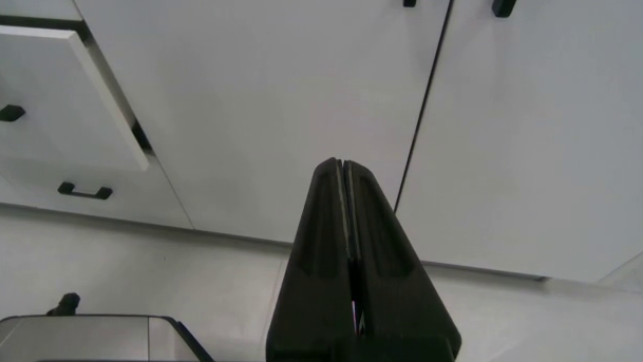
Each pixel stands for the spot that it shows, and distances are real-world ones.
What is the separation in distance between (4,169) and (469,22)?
772 mm

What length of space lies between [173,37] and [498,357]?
71.1cm

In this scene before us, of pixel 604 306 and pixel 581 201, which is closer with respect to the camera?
pixel 581 201

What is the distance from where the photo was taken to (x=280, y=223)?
614 mm

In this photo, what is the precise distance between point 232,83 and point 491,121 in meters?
0.30

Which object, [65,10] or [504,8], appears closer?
[504,8]

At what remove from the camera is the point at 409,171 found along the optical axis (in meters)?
0.48

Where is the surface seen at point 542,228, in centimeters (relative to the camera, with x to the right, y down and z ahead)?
(34.2, 7.4, 53.7)

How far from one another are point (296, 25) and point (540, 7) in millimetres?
219

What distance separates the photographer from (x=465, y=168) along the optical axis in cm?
46.0

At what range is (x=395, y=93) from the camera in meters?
0.39

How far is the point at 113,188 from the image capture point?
1.970 feet

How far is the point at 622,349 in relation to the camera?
2.037 ft

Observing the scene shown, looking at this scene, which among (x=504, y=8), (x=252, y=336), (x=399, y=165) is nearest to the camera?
(x=504, y=8)

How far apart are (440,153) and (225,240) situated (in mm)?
503

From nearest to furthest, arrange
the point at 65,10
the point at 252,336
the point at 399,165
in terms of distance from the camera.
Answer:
the point at 65,10 < the point at 399,165 < the point at 252,336

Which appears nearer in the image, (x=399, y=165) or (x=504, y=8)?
(x=504, y=8)

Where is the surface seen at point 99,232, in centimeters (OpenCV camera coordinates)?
(-49.8, 11.6, 76.2)

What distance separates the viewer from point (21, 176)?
0.61m

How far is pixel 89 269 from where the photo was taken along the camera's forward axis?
70.9 cm

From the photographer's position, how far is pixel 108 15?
35.3 centimetres

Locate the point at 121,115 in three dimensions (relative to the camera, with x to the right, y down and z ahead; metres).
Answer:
(-0.274, -0.090, 0.466)

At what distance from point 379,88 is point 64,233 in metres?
0.78
